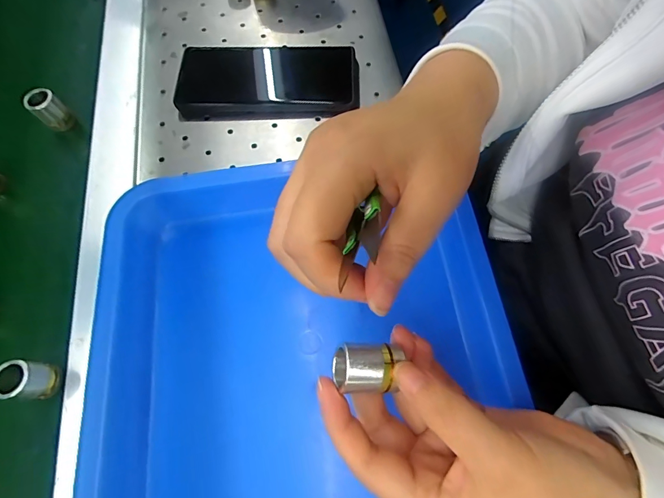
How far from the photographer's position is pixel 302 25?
0.406 m

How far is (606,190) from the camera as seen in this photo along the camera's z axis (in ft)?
0.656

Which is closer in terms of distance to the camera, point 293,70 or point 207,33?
point 293,70

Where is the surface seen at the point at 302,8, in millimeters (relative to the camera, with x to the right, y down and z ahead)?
(-28, -254, 416)

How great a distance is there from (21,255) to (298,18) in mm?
339

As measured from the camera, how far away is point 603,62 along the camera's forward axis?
0.599 ft

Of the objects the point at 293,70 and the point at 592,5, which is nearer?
the point at 592,5

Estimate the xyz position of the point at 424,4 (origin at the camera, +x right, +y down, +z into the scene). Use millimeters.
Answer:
(350, -909, 1406)

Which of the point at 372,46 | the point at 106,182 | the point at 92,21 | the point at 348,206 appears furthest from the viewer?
the point at 92,21

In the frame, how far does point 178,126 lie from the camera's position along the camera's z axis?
1.209 ft

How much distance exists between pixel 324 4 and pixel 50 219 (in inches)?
13.17

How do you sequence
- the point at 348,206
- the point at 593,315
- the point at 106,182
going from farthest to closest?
1. the point at 106,182
2. the point at 593,315
3. the point at 348,206

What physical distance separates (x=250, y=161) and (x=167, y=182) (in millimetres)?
73

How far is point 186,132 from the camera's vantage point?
364mm

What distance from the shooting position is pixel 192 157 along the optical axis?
348 millimetres

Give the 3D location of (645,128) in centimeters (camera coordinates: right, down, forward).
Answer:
(16.3, -6.2, 18.3)

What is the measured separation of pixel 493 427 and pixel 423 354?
53mm

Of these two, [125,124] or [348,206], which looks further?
[125,124]

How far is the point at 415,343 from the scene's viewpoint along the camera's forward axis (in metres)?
0.196

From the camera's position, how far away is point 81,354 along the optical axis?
0.295 metres

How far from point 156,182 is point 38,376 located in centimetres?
14.8

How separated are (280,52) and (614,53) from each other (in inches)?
11.29

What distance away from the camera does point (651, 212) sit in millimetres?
174
